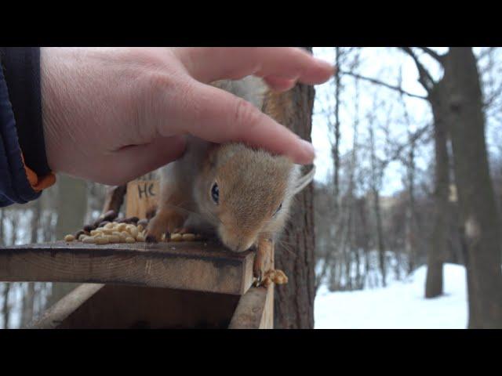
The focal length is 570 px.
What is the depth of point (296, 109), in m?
0.628
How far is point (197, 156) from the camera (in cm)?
44.7
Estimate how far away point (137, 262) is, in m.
0.336
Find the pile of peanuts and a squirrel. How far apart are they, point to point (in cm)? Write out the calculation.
Pile of peanuts: at (121, 232), depth ≈ 42.7 cm
Squirrel: at (229, 187), depth ≈ 39.4 cm
Difference across the image ≈ 9.0 cm
Depth difference = 42.7 - 39.4 = 3.3 cm
Distance = √(difference across the image² + depth difference²) = √(9.0² + 3.3²) = 9.6 cm
